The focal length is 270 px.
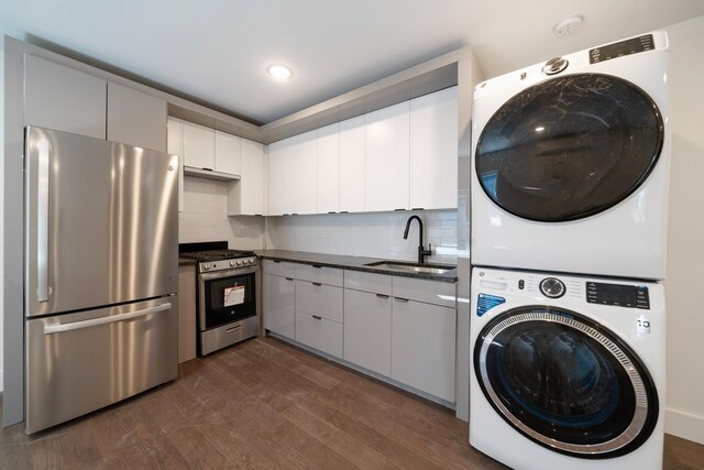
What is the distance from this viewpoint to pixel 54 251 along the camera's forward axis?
1553mm

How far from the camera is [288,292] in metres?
2.68

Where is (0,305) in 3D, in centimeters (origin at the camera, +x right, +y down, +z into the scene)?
(-236, 47, 181)

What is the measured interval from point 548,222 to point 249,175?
9.62 feet

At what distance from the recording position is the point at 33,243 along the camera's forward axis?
4.94 feet

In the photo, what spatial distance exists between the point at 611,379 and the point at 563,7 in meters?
1.81

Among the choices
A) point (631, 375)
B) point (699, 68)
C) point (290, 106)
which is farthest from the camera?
point (290, 106)

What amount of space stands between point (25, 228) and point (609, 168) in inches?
115

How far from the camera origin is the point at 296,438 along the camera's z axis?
1.56 metres

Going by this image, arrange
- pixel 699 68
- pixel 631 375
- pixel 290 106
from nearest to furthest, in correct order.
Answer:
pixel 631 375 < pixel 699 68 < pixel 290 106

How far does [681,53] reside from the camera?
1.58 meters

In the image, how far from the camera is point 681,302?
1585 millimetres

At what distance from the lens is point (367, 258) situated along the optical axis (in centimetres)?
279

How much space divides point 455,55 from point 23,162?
2660 millimetres

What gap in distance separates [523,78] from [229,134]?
9.08 feet

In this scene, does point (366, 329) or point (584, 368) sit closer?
point (584, 368)

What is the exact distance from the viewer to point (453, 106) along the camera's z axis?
1964mm

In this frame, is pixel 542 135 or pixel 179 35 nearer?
pixel 542 135

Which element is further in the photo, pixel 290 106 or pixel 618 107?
pixel 290 106

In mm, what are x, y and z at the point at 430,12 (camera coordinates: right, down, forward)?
(433, -1223, 1485)

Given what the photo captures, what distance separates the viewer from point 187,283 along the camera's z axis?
2.37m

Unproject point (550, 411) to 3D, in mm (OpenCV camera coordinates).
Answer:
(888, 787, 1207)

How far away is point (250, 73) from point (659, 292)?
2653mm
